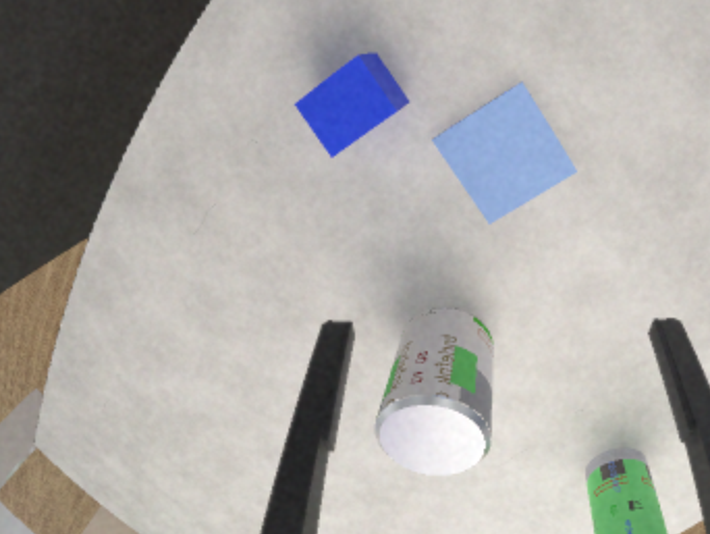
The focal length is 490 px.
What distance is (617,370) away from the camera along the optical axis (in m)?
0.36

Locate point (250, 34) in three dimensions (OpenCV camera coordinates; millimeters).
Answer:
(-82, -161, 320)

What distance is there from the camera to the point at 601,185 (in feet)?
0.98

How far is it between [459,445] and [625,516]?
0.19 m

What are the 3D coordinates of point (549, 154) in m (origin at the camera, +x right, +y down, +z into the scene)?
(0.126, -0.073, 0.296)

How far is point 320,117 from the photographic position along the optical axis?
0.29m

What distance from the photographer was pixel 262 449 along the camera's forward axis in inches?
20.32

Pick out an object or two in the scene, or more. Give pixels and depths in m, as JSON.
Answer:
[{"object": "tile", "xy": [505, 154], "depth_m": 0.305}, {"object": "can", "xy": [439, 393], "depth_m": 0.282}, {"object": "block", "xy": [351, 102], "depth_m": 0.278}]

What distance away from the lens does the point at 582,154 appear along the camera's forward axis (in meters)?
0.29

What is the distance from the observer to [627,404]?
37.3 centimetres

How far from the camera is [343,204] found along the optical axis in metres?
0.36

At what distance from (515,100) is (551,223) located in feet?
0.30

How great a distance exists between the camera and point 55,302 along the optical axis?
148.7 centimetres

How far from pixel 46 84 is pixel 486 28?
63.6 centimetres

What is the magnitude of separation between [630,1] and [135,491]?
0.85m
